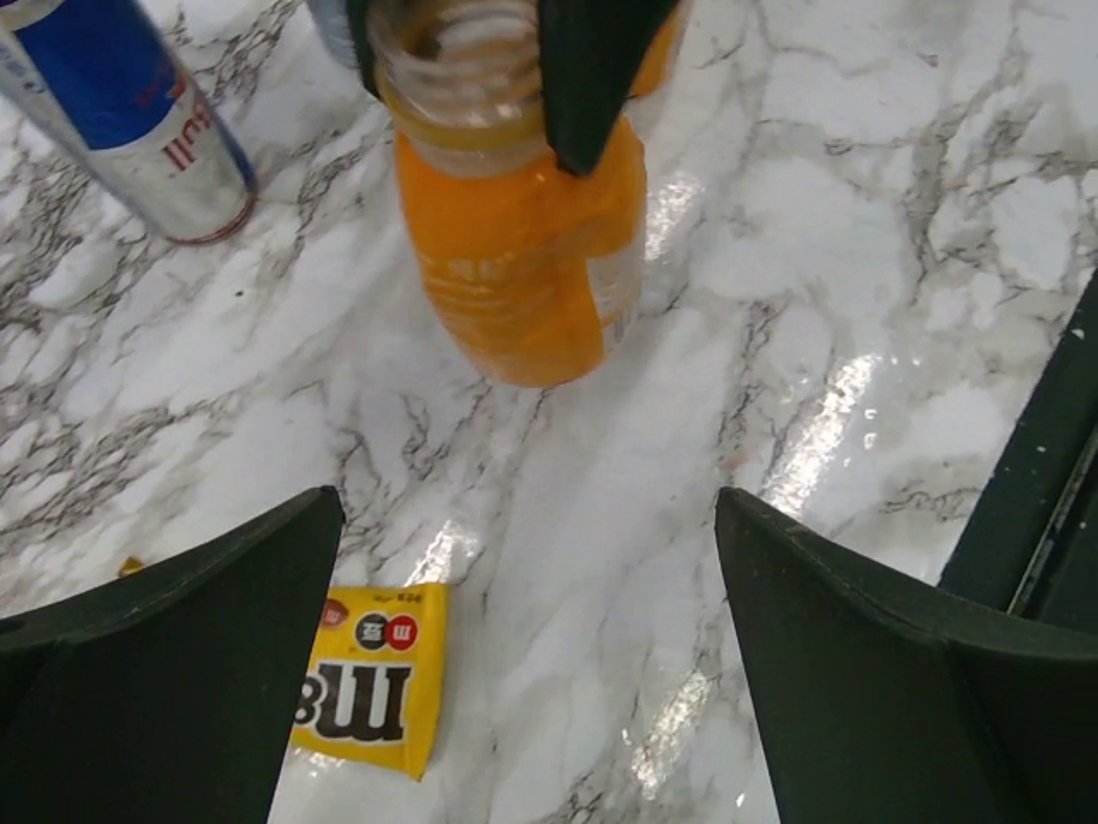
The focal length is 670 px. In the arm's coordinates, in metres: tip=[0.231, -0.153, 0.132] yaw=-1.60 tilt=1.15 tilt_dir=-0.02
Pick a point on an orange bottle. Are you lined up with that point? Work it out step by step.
Orange bottle: pixel (669, 52)
Spot straight below the gripper: (540, 550)
Error right in the image ≈ 0.058 m
Error up in the image ≈ 0.218 m
Image right, in the arm's axes = (cos(yaw), sin(yaw)) = (cos(-1.60), sin(-1.60)) = (-0.029, -1.000)
Image up, in the arm's axes = (-sin(yaw), cos(yaw)) = (1.000, -0.029)
Move = error right · image right + error up · image up = 0.058 · (-0.029, -1.000) + 0.218 · (1.000, -0.029) = (0.216, -0.064) m
Target = tip + move = (0.231, -0.153) + (0.216, -0.064) = (0.447, -0.217) m
Distance to move = √(0.216² + (-0.064)²) = 0.225 m
Lined up (within 0.02 m)? 0.225 ≥ 0.02, so no
